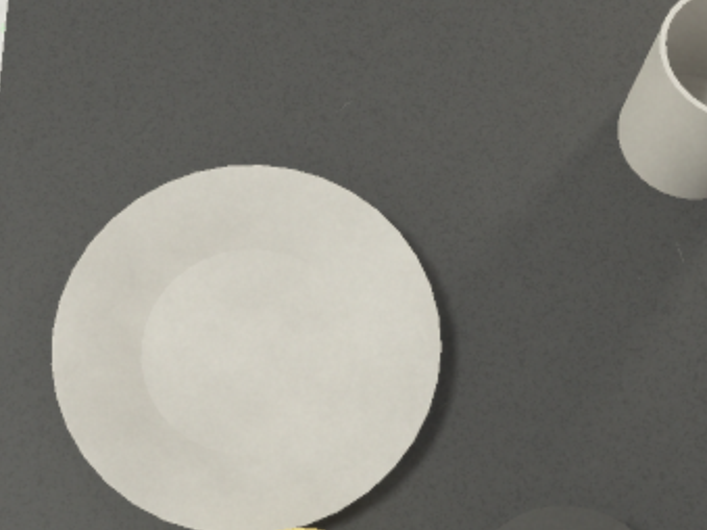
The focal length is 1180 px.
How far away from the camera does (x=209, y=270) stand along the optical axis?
2.100 feet

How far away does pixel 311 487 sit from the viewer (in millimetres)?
588

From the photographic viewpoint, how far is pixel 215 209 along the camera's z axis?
64.3cm

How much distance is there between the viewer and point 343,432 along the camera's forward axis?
23.79 inches

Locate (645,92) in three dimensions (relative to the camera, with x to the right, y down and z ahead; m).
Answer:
(0.156, -0.092, 0.625)

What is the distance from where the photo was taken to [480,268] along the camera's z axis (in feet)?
2.128

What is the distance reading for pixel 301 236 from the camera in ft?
2.112

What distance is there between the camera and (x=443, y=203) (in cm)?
66.3

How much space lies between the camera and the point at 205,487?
1.931 feet
